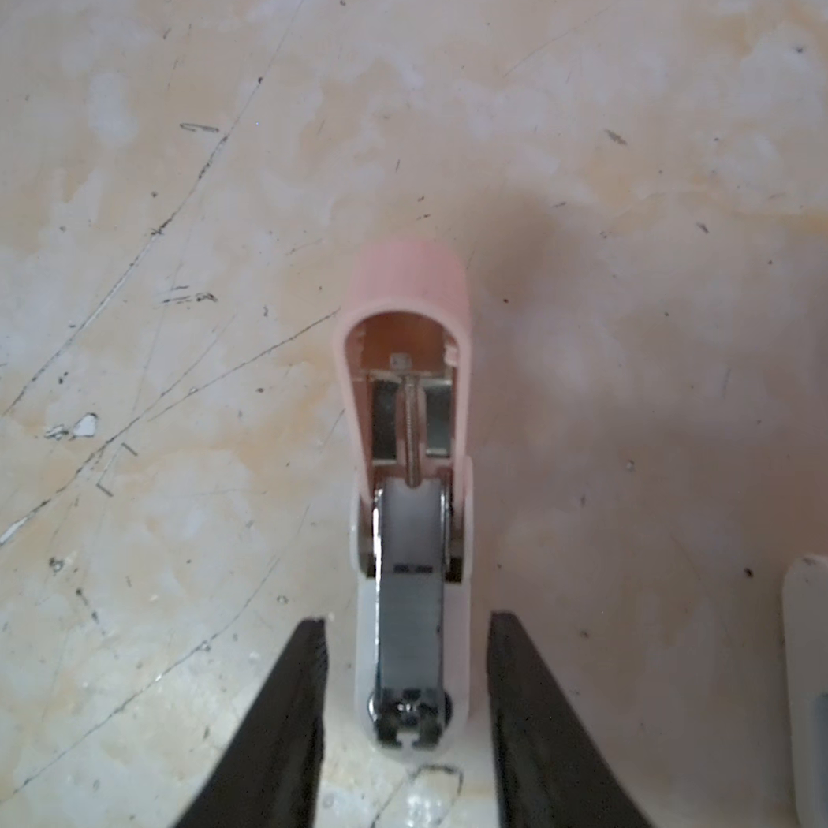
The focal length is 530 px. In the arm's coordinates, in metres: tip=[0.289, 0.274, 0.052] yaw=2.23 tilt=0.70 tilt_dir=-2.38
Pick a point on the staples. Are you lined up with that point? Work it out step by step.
Staples: at (408, 644)
Spot straight below the gripper: (405, 620)
Error right in the picture ≈ 0.001 m
Error up in the picture ≈ -0.006 m
Picture right, in the arm's axes = (cos(yaw), sin(yaw)) = (cos(2.23), sin(2.23)) = (-0.612, 0.790)
Picture up, in the arm's axes = (-sin(yaw), cos(yaw)) = (-0.790, -0.612)
Move = error right * picture right + error up * picture up = 0.001 * (-0.612, 0.790) + (-0.006) * (-0.790, -0.612) = (0.004, 0.004) m
Goal = tip + move = (0.289, 0.274) + (0.004, 0.004) = (0.293, 0.278) m
Distance to move = sqrt(0.004^2 + 0.004^2) = 0.006 m
Lined up (within 0.02 m)? 0.006 < 0.02, so yes
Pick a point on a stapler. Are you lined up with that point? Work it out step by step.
Stapler: at (408, 464)
Spot straight below the gripper: (405, 620)
Error right in the picture ≈ 0.002 m
Error up in the picture ≈ 0.032 m
Picture right, in the arm's axes = (cos(yaw), sin(yaw)) = (cos(2.23), sin(2.23)) = (-0.612, 0.790)
Picture up, in the arm's axes = (-sin(yaw), cos(yaw)) = (-0.790, -0.612)
Move = error right * picture right + error up * picture up = 0.002 * (-0.612, 0.790) + 0.032 * (-0.790, -0.612) = (-0.027, -0.018) m
Goal = tip + move = (0.289, 0.274) + (-0.027, -0.018) = (0.262, 0.256) m
Distance to move = sqrt((-0.027)^2 + (-0.018)^2) = 0.032 m
Lined up (within 0.02 m)? 0.032 >= 0.02, so no
